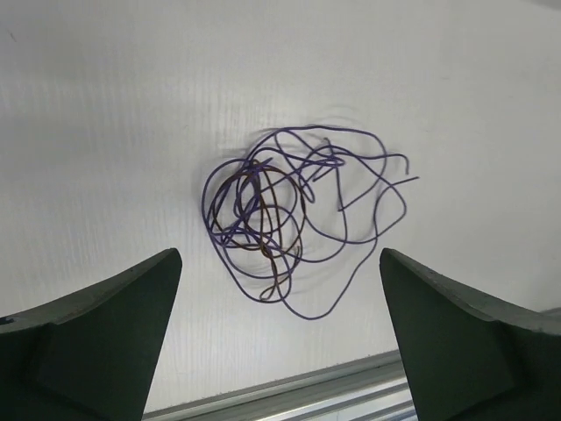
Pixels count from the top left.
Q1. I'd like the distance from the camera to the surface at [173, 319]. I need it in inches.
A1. I'd say 10 inches.

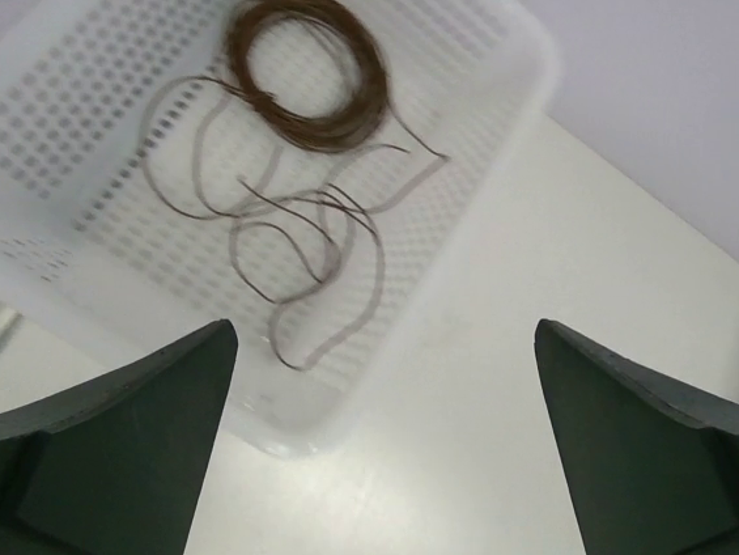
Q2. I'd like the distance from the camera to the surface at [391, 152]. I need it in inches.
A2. I'd say 17 inches.

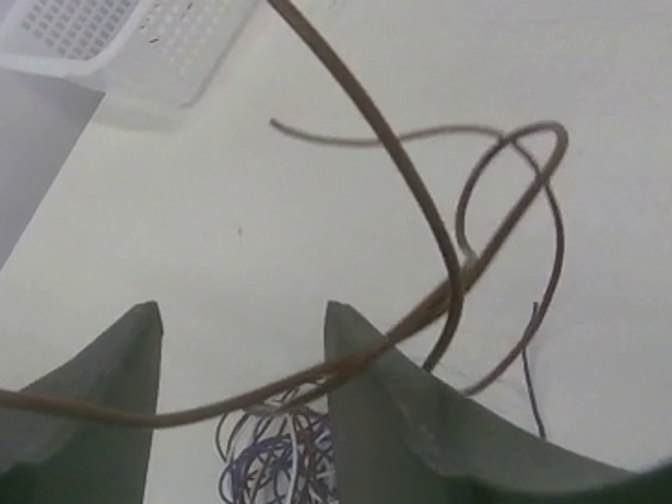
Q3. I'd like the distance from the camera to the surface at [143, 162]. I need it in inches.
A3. I'd say 24 inches.

